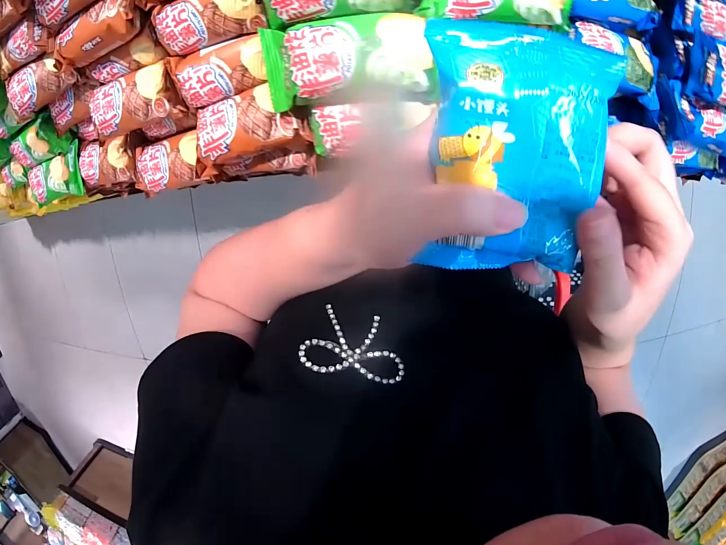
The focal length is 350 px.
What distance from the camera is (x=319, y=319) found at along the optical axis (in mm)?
215

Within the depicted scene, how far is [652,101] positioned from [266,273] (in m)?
0.35

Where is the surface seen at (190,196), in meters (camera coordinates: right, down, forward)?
(-0.747, -0.316, 1.343)

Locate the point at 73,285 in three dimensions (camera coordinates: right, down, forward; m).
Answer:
(-2.018, 0.135, 1.783)

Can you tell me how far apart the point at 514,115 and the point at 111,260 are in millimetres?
2025

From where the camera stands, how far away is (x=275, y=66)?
0.18m

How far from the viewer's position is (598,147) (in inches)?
3.96

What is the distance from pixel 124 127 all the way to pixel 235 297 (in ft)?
0.59

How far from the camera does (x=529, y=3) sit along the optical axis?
13.7 cm

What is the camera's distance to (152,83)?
0.683 feet

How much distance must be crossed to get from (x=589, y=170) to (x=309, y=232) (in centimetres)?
13.5

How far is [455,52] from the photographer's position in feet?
0.33

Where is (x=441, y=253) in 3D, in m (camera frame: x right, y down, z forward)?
(0.034, -0.008, 0.147)

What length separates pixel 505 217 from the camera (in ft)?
0.38

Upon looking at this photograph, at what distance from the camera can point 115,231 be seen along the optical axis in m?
1.44

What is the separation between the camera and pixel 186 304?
0.906 feet
